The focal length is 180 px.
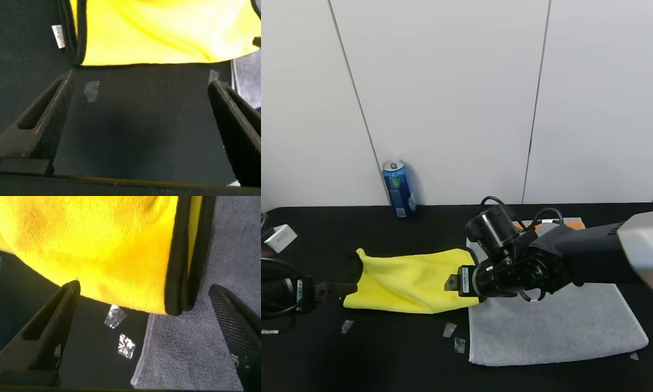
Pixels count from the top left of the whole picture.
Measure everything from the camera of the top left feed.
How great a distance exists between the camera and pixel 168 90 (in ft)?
0.873

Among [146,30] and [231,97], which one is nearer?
[231,97]

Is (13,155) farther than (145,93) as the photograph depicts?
No

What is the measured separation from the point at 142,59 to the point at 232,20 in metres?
0.138

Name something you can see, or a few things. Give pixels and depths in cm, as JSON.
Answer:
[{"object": "yellow towel", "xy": [163, 33], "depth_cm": 20.9}]

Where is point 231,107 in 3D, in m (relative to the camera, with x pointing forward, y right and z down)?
(0.097, 0.055, 0.005)

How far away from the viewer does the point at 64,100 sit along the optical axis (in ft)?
0.335

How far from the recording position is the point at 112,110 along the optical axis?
0.758 ft

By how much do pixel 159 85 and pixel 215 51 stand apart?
0.088 meters

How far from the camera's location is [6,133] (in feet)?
0.234

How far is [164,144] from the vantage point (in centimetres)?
27.1

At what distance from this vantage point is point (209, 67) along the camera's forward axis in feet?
0.974

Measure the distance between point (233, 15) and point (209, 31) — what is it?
2.19 inches

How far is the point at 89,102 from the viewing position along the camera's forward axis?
21.7cm

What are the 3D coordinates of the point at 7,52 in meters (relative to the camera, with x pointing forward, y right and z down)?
(0.176, -0.128, -0.047)

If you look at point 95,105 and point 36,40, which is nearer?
point 36,40

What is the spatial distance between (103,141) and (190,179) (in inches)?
6.82

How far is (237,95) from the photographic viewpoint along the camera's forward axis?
10.6 cm
